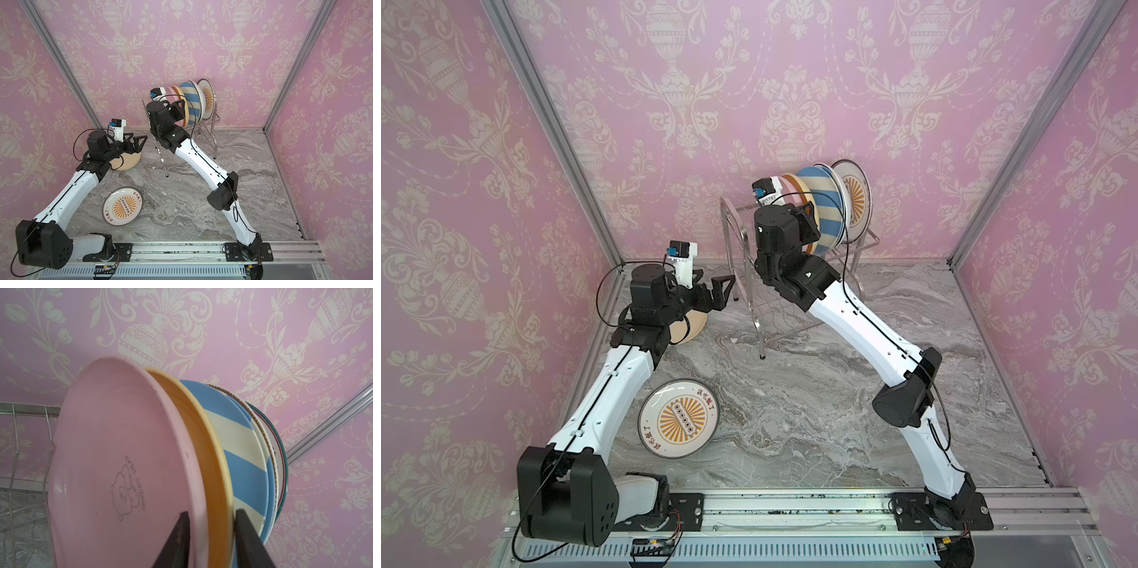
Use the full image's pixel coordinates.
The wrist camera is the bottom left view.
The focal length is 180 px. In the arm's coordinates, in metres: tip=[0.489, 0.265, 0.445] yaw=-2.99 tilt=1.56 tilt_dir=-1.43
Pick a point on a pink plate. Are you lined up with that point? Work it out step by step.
Pink plate: pixel (123, 443)
Spot straight below the gripper: (209, 520)
Offset right in the image ≈ -0.061 m
Offset up in the image ≈ 0.054 m
Image right, in the arm's axes = (cos(yaw), sin(yaw)) = (cos(-2.99), sin(-2.99)) = (-0.989, -0.151)
Image up, in the arm's axes = (-sin(yaw), cos(yaw)) = (0.151, -0.989)
Move = offset right × image right + offset up × image up = -0.061 × (-0.989, -0.151) + 0.054 × (0.151, -0.989) = (0.068, -0.044) m
New position = tip + move = (0.489, 0.265) + (0.068, -0.044) = (0.557, 0.221) m
Distance to move = √(0.068² + (-0.044)²) = 0.081 m
Lined up (within 0.02 m)? 0.081 ≥ 0.02, so no
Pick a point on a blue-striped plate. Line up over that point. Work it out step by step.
Blue-striped plate: pixel (247, 478)
Spot straight below the gripper: (209, 520)
Offset right in the image ≈ 0.048 m
Offset up in the image ≈ 0.062 m
Image right, in the arm's axes = (cos(yaw), sin(yaw)) = (cos(-2.99), sin(-2.99)) = (-0.989, -0.151)
Image up, in the arm's axes = (-sin(yaw), cos(yaw)) = (0.151, -0.989)
Move = offset right × image right + offset up × image up = 0.048 × (-0.989, -0.151) + 0.062 × (0.151, -0.989) = (-0.038, -0.069) m
New position = tip + move = (0.489, 0.265) + (-0.038, -0.069) = (0.451, 0.196) m
Distance to move = √((-0.038)² + (-0.069)²) = 0.079 m
Already lined up (within 0.02 m)? 0.079 ≥ 0.02, so no
